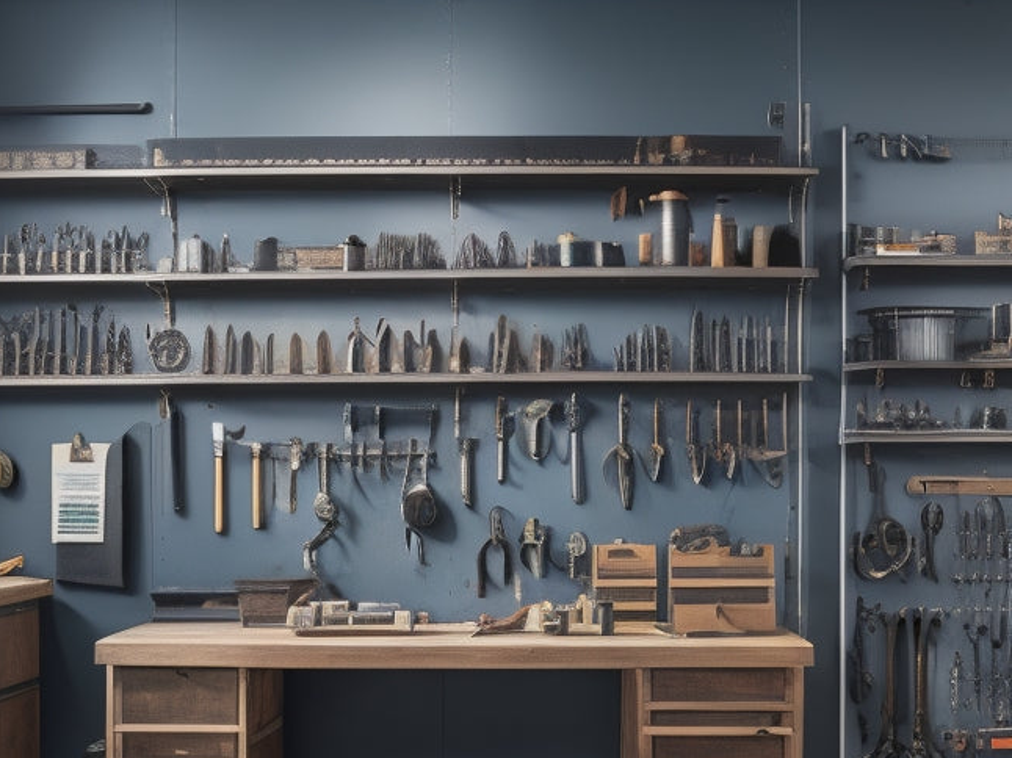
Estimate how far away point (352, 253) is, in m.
5.137
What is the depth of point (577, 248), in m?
5.109
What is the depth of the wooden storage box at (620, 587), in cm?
507.0
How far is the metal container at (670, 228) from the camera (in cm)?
507.8
